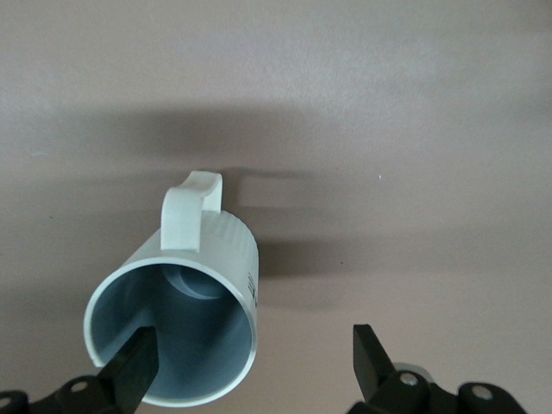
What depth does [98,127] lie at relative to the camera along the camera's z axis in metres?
0.217

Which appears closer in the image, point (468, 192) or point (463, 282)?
point (468, 192)

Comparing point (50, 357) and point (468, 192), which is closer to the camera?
point (468, 192)

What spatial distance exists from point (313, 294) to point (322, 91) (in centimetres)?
14.6

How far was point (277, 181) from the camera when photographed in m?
0.229

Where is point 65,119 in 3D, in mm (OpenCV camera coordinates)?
(-138, -58, 215)

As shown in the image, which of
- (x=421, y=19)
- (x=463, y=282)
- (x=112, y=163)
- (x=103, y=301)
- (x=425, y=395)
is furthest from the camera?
(x=463, y=282)

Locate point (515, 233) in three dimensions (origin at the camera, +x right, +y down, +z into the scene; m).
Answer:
(0.173, 0.018, 0.242)

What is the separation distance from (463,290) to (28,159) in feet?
1.069

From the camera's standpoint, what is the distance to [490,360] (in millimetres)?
274

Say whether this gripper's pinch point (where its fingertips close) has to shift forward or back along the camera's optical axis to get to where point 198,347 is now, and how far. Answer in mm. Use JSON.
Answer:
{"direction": "forward", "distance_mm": 38}

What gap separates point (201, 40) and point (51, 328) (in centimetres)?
24.3

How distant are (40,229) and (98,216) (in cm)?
4.5

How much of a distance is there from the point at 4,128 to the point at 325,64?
212 millimetres

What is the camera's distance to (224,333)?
0.205m

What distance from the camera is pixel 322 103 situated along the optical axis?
21.4 centimetres

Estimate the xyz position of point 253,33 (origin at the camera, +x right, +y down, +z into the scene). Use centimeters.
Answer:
(-1.5, -10.7, 20.2)

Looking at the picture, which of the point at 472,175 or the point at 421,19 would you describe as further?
the point at 472,175

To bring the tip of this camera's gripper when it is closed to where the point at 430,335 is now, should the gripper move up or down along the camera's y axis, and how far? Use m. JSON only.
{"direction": "down", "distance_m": 0.042}

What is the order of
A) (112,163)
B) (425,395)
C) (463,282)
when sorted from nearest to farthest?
(425,395) < (112,163) < (463,282)

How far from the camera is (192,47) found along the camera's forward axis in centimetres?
20.4

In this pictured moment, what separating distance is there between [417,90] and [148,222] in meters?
0.201

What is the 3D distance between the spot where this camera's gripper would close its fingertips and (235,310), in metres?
0.062

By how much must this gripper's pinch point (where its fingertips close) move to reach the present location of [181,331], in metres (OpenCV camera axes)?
(-0.051, 0.019, 0.049)

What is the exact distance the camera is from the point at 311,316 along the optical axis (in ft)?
0.851

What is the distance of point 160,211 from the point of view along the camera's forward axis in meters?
0.234

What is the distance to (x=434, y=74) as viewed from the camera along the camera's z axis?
0.210 m
